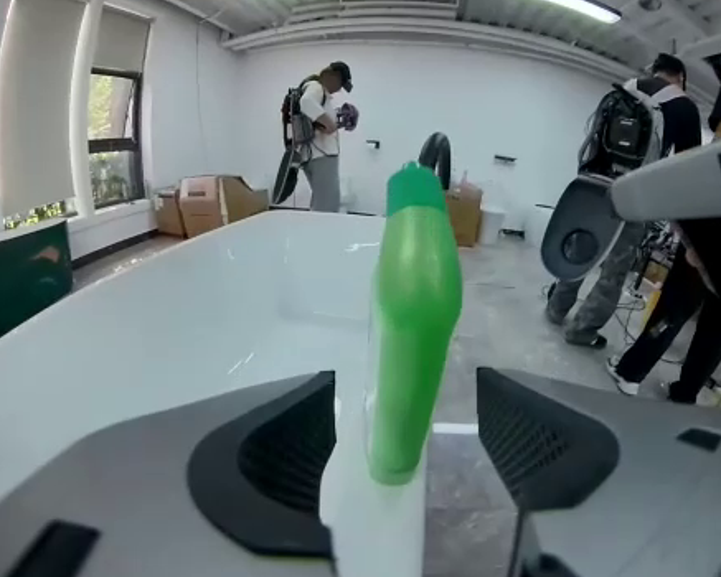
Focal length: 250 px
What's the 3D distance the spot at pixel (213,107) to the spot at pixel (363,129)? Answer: About 209.2 centimetres apart.
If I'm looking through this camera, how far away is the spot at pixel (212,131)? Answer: It's about 280.1 centimetres away.
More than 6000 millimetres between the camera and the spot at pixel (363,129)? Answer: No
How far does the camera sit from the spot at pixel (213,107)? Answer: Depth: 267.3 centimetres.
